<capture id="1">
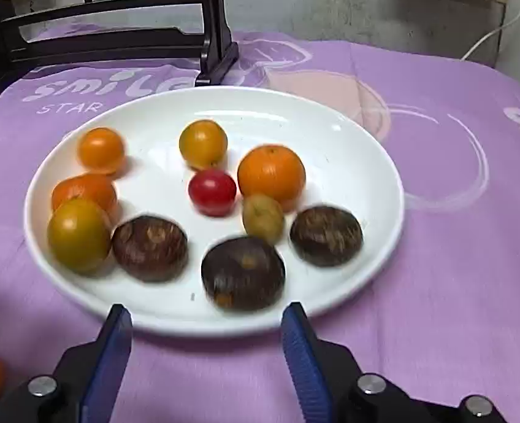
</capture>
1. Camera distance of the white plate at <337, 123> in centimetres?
The white plate at <337, 123> has a depth from the camera of 30.2 cm.
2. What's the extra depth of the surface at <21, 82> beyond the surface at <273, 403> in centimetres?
In this image, the surface at <21, 82> is behind the surface at <273, 403> by roughly 30.4 cm.
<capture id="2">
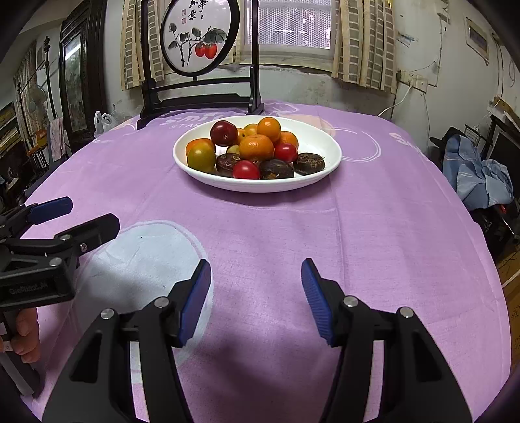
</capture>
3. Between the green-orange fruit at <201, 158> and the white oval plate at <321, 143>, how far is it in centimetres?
The 3D distance between the white oval plate at <321, 143> and the green-orange fruit at <201, 158> comes to 20.1 cm.
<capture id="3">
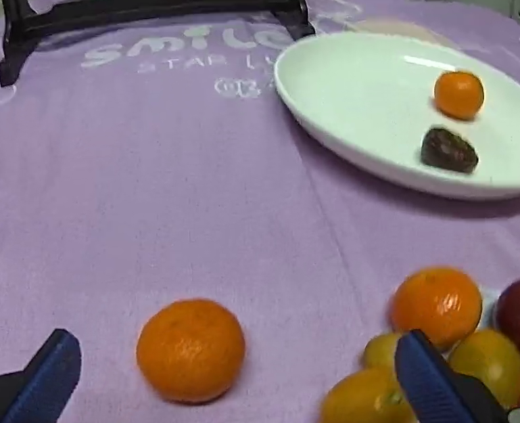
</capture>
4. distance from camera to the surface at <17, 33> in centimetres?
From the look of it, the surface at <17, 33> is 39.5 cm from the camera.
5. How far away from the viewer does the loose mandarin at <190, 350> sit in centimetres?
The camera sees the loose mandarin at <190, 350> at a depth of 14.5 cm.
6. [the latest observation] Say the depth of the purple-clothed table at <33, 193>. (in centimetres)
Relative to the camera, the purple-clothed table at <33, 193> sits at a depth of 24.3 cm.
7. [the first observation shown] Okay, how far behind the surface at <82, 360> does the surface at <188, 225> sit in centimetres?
Subtracting the depth of the surface at <82, 360> from that of the surface at <188, 225> gives 16.1 cm.
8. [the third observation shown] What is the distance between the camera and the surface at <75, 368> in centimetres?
Relative to the camera, the surface at <75, 368> sits at a depth of 10.1 cm.
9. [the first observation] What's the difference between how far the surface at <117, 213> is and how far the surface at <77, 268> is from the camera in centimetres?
The camera's distance to the surface at <117, 213> is greater than its distance to the surface at <77, 268> by 6.5 cm.
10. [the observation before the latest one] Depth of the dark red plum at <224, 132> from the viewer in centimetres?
The image puts the dark red plum at <224, 132> at a depth of 25.4 cm.
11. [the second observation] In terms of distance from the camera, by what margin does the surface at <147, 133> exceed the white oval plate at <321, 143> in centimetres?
Taking the white oval plate at <321, 143> as the reference, the surface at <147, 133> is farther away by 9.7 cm.
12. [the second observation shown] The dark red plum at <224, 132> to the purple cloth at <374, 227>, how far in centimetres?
The distance separating the dark red plum at <224, 132> and the purple cloth at <374, 227> is roughly 22.2 cm.
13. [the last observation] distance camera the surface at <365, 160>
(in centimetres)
From the look of it, the surface at <365, 160> is 24.0 cm from the camera.
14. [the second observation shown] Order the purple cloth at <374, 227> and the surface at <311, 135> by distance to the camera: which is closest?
In the depth comparison of the purple cloth at <374, 227> and the surface at <311, 135>, the closer one is the purple cloth at <374, 227>.
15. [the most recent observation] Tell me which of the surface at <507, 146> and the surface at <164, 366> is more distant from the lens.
Seen from the camera, of the surface at <507, 146> and the surface at <164, 366> the further one is the surface at <507, 146>.
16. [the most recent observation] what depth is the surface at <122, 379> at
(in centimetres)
From the lens, the surface at <122, 379> is about 16.3 cm away.
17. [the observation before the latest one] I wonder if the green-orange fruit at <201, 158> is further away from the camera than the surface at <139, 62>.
no
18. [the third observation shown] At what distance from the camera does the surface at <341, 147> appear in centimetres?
The surface at <341, 147> is at a depth of 24.9 cm.
